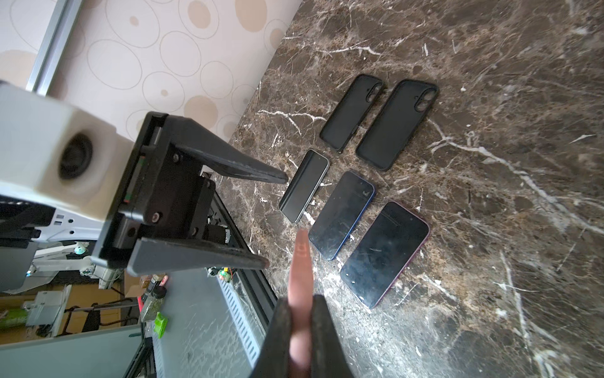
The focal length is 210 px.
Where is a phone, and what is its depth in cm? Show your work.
Location: (386, 254)
Edges: (354, 294), (412, 213)
Size in pixels = √((412 − 354)² + (294 − 213)²) = 100 px
Actual size ≈ 14.7 cm
Depth = focal length × actual size / size in pixels = 210 × 14.7 / 100 = 30.9 cm
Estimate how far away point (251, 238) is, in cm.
52.5
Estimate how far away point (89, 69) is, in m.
0.514
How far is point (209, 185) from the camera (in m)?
0.191
